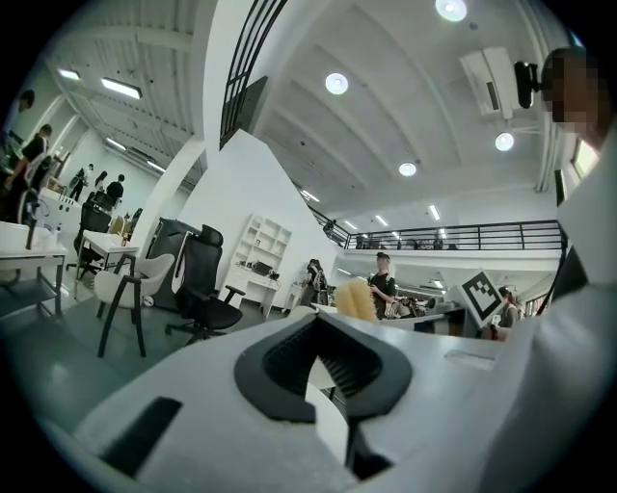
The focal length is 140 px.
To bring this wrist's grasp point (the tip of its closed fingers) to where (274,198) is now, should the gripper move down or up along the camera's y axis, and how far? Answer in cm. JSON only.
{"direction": "up", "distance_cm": 102.0}

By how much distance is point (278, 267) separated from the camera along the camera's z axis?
9.451ft

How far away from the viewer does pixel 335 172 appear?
5.180 metres

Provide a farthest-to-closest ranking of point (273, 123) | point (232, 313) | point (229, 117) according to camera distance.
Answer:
point (273, 123)
point (229, 117)
point (232, 313)

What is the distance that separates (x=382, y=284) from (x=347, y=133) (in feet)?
13.985

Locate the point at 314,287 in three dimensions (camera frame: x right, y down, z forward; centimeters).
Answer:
(3.2, 83.7, 285.8)

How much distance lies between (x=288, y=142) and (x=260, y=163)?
2.543 metres

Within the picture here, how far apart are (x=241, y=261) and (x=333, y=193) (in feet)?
16.463

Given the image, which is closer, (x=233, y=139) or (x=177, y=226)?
(x=177, y=226)

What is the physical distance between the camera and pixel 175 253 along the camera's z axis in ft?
4.065

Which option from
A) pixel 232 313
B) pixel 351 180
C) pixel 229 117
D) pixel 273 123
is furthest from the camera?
pixel 351 180

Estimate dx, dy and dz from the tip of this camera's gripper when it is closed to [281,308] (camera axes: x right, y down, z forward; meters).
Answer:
(-0.697, 1.307, 2.865)

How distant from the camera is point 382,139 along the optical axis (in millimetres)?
3452

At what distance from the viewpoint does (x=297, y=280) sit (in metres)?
3.191

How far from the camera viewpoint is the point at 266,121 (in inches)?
146.27

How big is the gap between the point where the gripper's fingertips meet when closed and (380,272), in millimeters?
1975

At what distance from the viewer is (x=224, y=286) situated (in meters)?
2.109

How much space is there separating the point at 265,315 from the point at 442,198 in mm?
6158

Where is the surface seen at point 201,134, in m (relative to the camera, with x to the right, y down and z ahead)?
(-1.513, -1.518, 1.424)

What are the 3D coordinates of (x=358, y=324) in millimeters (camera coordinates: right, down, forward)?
(28, 50, 84)

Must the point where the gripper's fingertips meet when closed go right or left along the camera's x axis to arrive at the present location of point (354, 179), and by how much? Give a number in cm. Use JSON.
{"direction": "right", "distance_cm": 154.4}

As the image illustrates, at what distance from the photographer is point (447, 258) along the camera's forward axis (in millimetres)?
3285

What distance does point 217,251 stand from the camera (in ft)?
4.610

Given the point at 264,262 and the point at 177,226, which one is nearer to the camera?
the point at 177,226

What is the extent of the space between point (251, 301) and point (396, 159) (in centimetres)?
548.3

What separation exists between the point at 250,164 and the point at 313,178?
11.779 feet

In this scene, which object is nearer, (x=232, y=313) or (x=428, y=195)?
(x=232, y=313)
